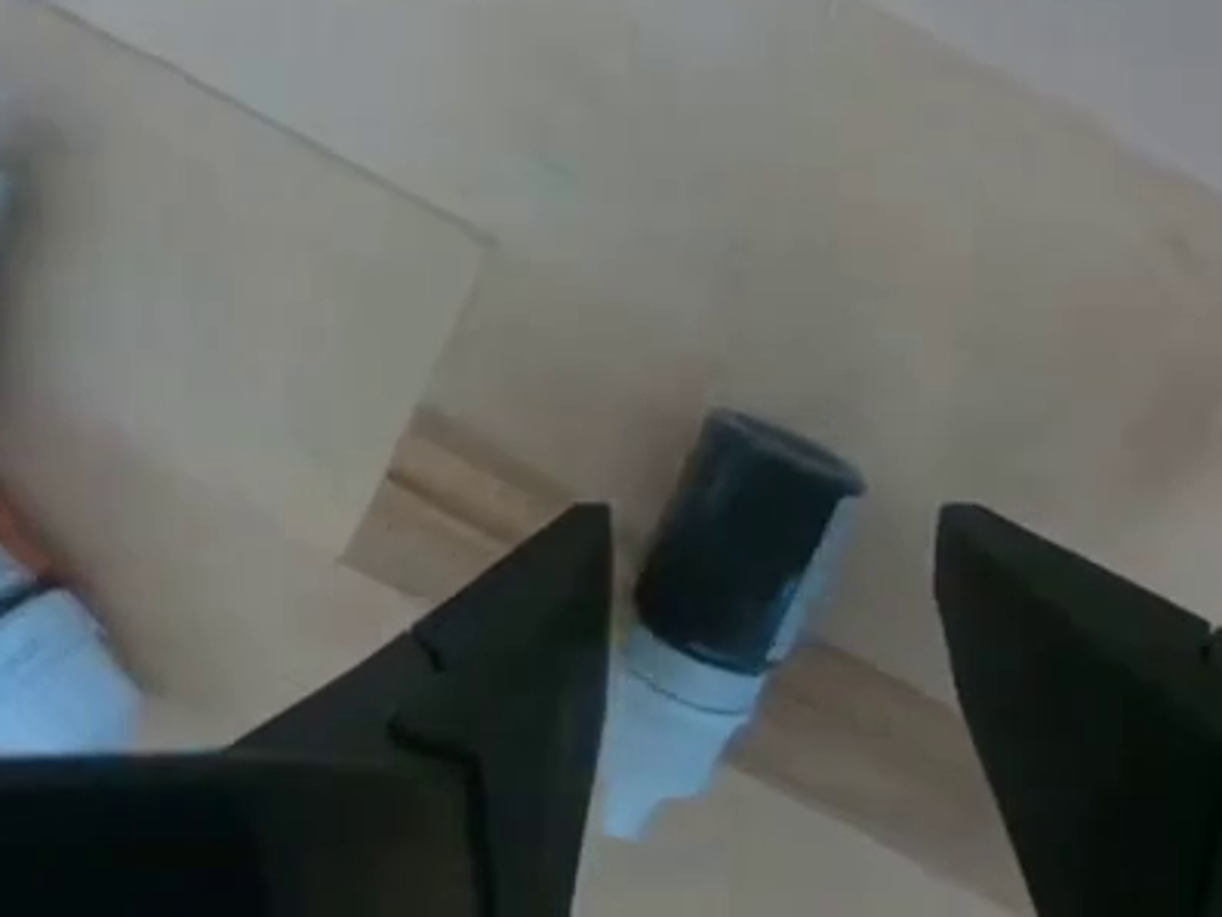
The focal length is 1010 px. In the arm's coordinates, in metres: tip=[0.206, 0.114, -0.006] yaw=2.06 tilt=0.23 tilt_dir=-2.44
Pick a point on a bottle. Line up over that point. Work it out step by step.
Bottle: pixel (755, 527)
Where the gripper would land: (775, 538)
Offset right in the picture ≈ -0.003 m
Offset up in the picture ≈ 0.001 m
Picture right, in the arm's axes = (cos(yaw), sin(yaw)) = (cos(2.06), sin(2.06)) = (-0.470, 0.883)
Picture up, in the arm's axes = (-sin(yaw), cos(yaw)) = (-0.883, -0.470)
Move = offset right * picture right + offset up * picture up = -0.003 * (-0.470, 0.883) + 0.001 * (-0.883, -0.470) = (0.001, -0.003) m
Target = tip + move = (0.206, 0.114) + (0.001, -0.003) = (0.207, 0.111) m
Distance to move = sqrt(0.001^2 + (-0.003)^2) = 0.003 m
Already lined up (within 0.02 m)? 0.003 < 0.02, so yes
